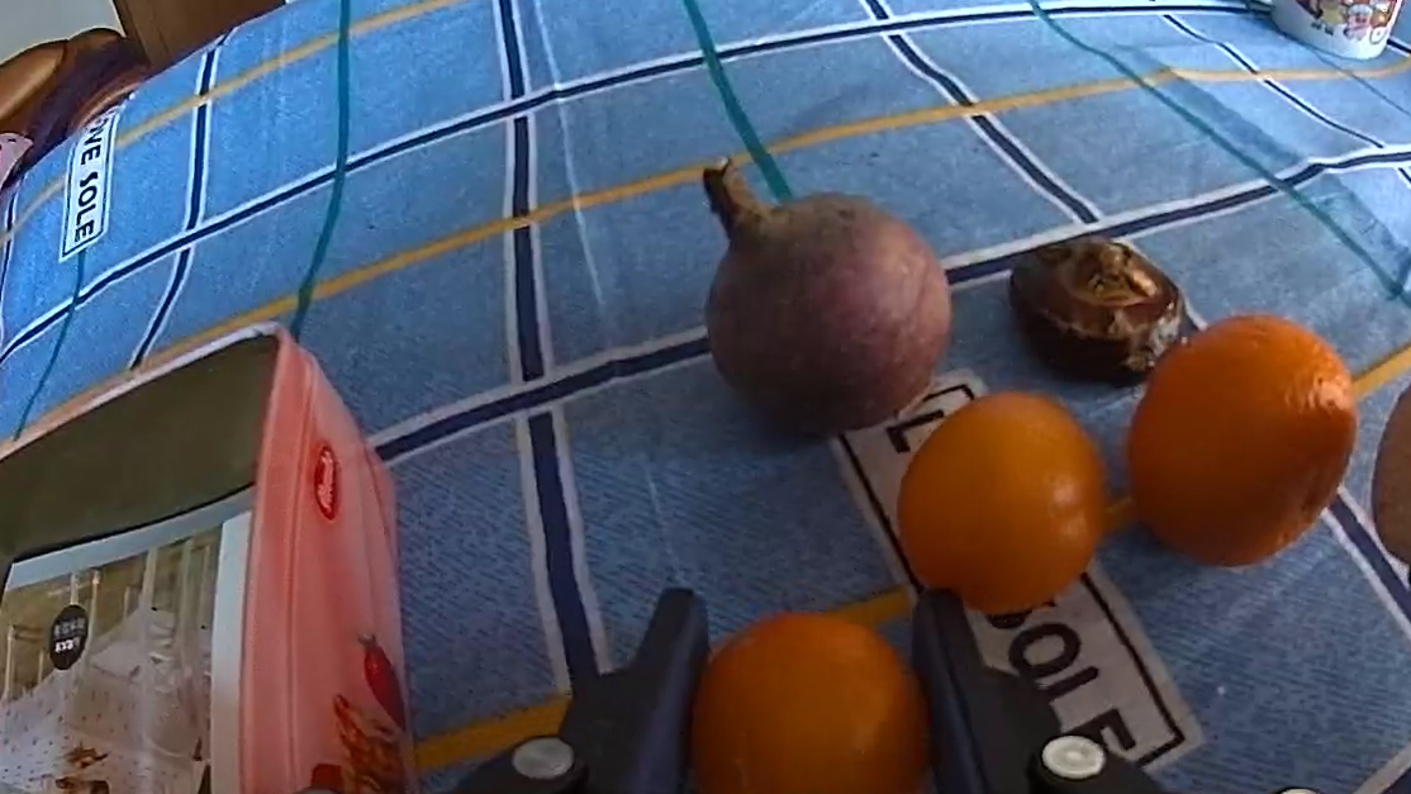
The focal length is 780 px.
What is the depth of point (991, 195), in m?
0.22
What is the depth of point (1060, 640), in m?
0.13
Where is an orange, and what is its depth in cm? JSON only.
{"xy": [812, 749], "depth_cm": 9.0}
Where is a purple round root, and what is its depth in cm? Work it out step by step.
Position in the image: (827, 312)
Opposite edges: (826, 193), (831, 435)
Size in pixels = √((831 − 826)² + (435 − 193)²) = 242 px
Actual size ≈ 4.6 cm
Distance = focal length × actual size ÷ size in pixels = 780 × 4.6 ÷ 242 = 14.8 cm
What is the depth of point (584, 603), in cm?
13.7
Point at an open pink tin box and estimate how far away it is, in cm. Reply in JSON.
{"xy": [198, 565], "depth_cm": 14.2}
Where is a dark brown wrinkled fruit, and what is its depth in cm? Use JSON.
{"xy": [1097, 308], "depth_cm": 15.6}
